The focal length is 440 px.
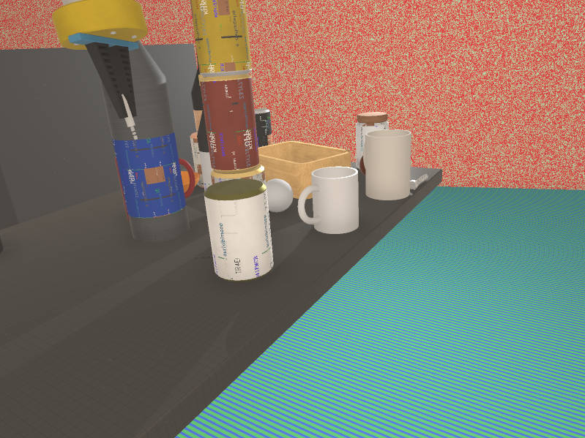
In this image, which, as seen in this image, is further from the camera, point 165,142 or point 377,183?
point 377,183

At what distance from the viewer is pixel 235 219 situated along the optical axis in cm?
49.7

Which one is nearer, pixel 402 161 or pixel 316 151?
pixel 402 161

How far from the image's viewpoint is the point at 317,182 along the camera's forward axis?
63.4 cm

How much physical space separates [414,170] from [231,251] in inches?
22.37

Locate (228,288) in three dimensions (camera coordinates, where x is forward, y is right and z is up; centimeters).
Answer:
(51.8, -7.5, -8.1)

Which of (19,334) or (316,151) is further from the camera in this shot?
(316,151)

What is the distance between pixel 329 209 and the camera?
0.64m

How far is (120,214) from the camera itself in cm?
79.9

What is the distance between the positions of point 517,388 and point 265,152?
97.7 cm

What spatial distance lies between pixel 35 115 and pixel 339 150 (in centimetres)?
61.3

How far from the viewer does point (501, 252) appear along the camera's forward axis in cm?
204.4

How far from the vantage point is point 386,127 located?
36.61 inches

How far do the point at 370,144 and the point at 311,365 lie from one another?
34.39 inches

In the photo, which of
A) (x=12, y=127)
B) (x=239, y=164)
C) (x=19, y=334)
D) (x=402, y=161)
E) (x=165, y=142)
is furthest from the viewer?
(x=12, y=127)

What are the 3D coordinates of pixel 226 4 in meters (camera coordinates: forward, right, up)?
(0.509, -0.076, 0.247)

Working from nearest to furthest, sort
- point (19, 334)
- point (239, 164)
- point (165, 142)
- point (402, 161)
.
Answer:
point (19, 334), point (239, 164), point (165, 142), point (402, 161)

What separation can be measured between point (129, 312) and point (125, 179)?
0.760ft

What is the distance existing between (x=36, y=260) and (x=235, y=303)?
33.8 centimetres

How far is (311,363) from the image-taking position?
1405 millimetres

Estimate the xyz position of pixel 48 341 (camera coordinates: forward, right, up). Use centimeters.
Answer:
(44.0, -24.3, -12.3)

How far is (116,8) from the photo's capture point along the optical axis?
0.40 m

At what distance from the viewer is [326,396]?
4.157 ft
